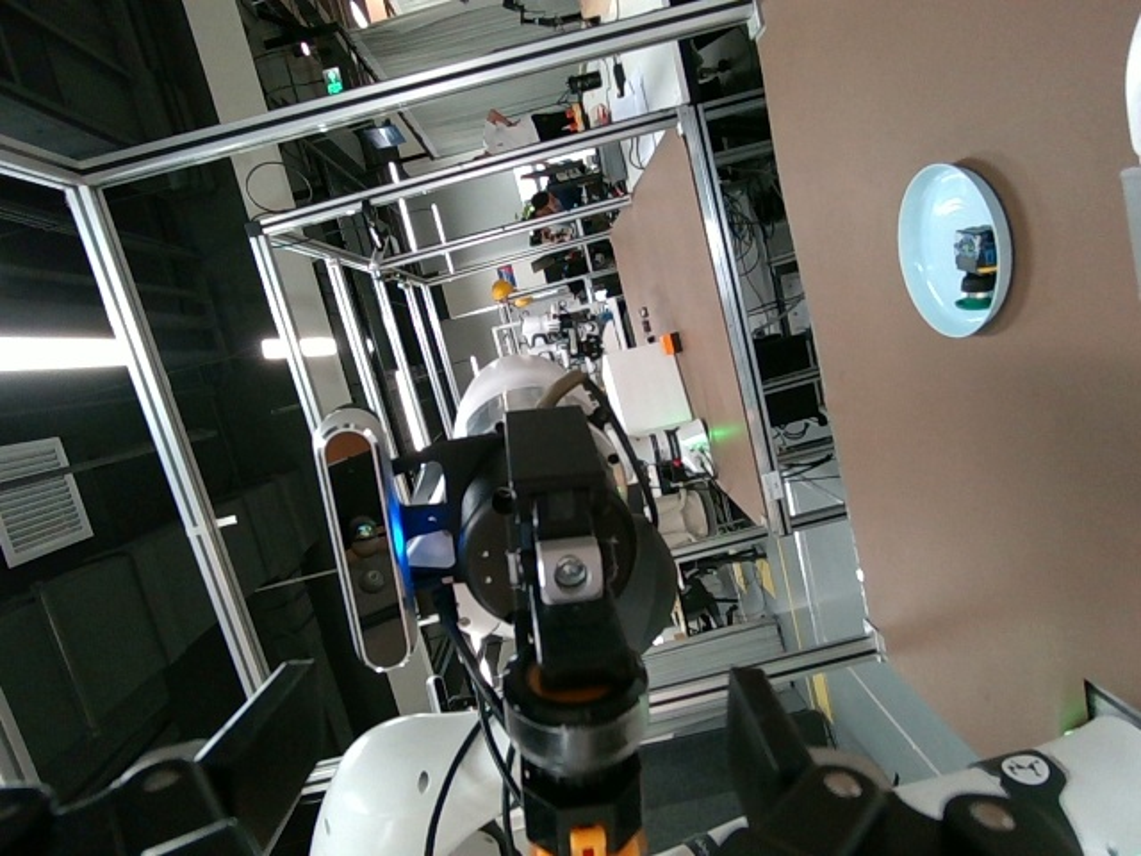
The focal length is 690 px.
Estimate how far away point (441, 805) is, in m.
0.468
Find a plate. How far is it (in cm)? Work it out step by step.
Location: (949, 197)
Opposite edges: (955, 166), (955, 336)
Size in the image = 336 - 166 = 170 px
True size: about 17.8 cm
Distance from the camera = focal length * true size / size in the image = 690 * 17.8 / 170 = 72.2 cm
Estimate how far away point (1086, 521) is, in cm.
64.6
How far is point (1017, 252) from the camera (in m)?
0.651
